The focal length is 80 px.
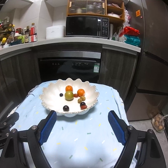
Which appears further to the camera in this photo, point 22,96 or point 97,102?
point 22,96

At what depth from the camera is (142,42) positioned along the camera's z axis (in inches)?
17.53

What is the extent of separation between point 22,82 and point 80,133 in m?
0.608

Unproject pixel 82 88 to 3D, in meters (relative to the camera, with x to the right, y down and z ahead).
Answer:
(-0.006, 0.028, 0.442)

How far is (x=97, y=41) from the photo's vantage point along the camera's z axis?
0.520 metres

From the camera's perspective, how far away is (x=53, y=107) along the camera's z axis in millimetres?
345

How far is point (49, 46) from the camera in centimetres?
58.9

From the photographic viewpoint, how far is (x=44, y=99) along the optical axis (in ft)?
1.116

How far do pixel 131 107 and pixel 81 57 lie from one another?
2.188 ft

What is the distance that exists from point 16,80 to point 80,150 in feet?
2.048

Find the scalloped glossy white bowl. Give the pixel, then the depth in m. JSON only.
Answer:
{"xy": [50, 95], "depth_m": 0.402}

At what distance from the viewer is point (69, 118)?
30.8cm

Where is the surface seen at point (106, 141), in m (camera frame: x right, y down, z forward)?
(0.082, 0.198, 0.217)

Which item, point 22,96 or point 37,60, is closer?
point 22,96

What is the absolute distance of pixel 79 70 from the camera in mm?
682

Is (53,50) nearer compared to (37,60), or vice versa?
(53,50)

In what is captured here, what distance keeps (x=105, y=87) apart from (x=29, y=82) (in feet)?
2.204

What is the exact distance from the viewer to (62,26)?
70.2 centimetres
